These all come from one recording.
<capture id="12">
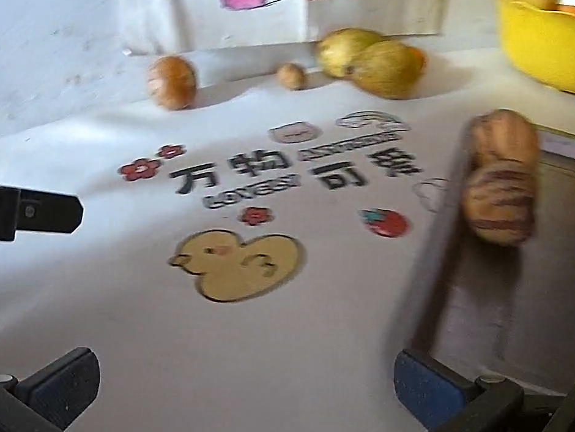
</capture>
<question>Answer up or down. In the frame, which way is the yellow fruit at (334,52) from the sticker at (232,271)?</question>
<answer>Up</answer>
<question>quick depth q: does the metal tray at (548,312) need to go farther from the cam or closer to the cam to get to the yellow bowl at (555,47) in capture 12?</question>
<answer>Farther</answer>
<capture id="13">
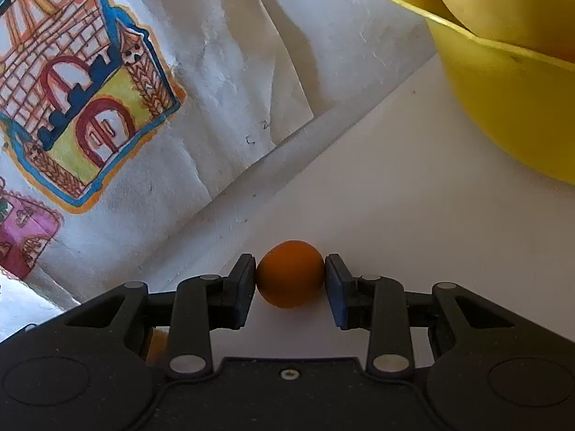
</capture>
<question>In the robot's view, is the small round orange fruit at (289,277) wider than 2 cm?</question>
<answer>Yes</answer>
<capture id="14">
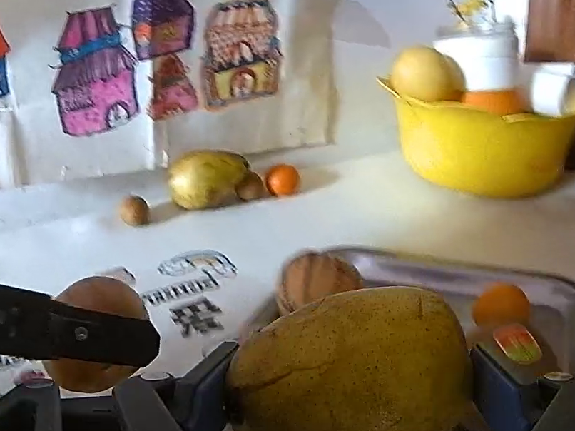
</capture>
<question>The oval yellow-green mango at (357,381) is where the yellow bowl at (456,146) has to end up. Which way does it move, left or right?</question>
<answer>Left</answer>
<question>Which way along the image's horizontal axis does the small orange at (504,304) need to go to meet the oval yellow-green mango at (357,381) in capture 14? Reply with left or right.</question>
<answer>Left</answer>
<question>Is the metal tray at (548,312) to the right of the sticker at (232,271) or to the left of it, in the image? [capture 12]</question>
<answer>Right</answer>
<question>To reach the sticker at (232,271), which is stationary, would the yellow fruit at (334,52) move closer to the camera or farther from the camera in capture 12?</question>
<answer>Closer</answer>
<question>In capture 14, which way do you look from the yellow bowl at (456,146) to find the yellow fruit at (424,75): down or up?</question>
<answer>Up</answer>
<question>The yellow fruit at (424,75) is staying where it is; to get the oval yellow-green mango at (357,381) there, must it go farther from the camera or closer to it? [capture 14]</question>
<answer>Farther</answer>
